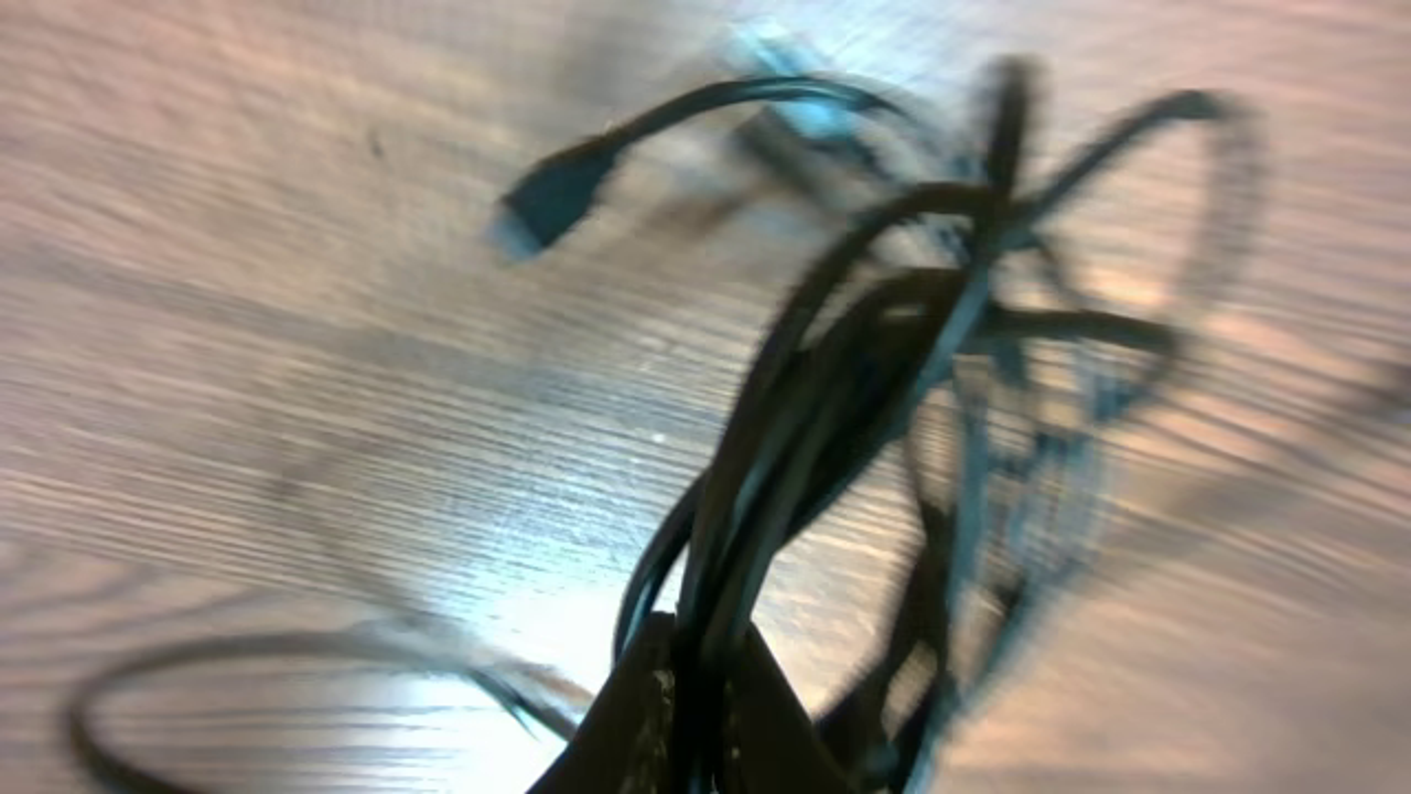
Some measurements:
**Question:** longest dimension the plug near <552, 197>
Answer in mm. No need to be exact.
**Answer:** 41 millimetres

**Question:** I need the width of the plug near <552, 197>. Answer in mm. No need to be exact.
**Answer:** 18 millimetres

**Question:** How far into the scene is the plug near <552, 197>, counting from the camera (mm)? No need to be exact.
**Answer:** 193 millimetres

